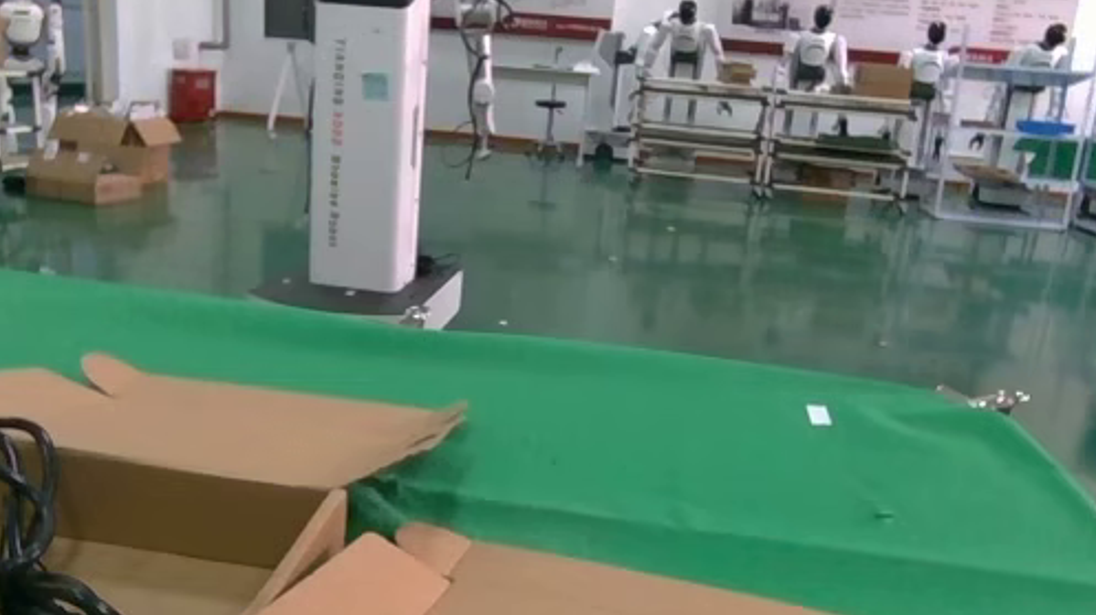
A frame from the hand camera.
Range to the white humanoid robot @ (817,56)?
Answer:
About 245.7 inches.
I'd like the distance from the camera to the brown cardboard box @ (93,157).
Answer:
About 187.0 inches.
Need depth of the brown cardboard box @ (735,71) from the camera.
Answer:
About 253.4 inches.
